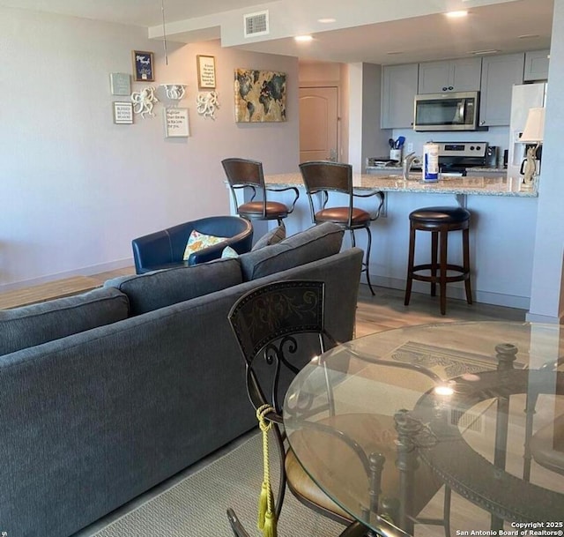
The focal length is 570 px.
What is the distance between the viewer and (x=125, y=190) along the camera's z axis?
5.81m

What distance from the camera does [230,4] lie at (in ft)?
15.8

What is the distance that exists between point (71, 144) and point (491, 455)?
16.0 feet

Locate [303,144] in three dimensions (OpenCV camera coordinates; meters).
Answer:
(0.33, -1.92, 8.77)

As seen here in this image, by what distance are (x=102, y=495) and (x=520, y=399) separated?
138cm

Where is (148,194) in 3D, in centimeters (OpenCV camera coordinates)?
(-141, -78, 601)

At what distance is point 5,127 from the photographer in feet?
15.9

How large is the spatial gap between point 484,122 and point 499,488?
240 inches

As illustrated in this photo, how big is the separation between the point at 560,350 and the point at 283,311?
106cm

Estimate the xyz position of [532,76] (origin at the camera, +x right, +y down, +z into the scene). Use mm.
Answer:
(2726, -2089, 6176)

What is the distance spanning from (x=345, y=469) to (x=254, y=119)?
593 cm

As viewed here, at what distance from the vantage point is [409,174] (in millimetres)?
4887

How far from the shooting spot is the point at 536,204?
12.9 ft

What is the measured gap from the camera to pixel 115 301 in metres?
1.96

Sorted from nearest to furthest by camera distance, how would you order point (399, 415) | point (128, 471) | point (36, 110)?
point (399, 415)
point (128, 471)
point (36, 110)

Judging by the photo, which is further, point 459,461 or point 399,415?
point 399,415

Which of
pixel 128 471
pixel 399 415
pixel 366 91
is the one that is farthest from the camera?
pixel 366 91

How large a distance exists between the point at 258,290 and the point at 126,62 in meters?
4.65

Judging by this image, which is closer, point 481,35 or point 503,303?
point 503,303

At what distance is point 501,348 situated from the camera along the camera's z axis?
6.61ft

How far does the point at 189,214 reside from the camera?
254 inches

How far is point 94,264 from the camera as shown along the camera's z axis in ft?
18.6

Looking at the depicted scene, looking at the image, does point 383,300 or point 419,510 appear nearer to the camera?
point 419,510
